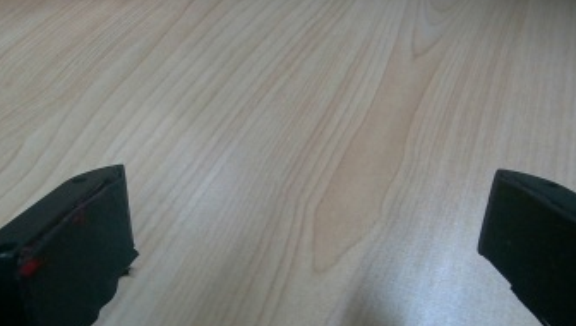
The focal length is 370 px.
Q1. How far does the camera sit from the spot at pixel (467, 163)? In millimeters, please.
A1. The depth is 160 mm.

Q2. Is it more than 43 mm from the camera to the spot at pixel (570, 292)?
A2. yes

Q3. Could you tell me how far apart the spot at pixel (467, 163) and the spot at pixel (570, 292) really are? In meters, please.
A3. My estimate is 0.095 m.

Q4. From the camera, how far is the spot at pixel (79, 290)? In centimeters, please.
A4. I'd estimate 6.8 cm.

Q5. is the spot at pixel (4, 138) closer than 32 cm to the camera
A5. yes

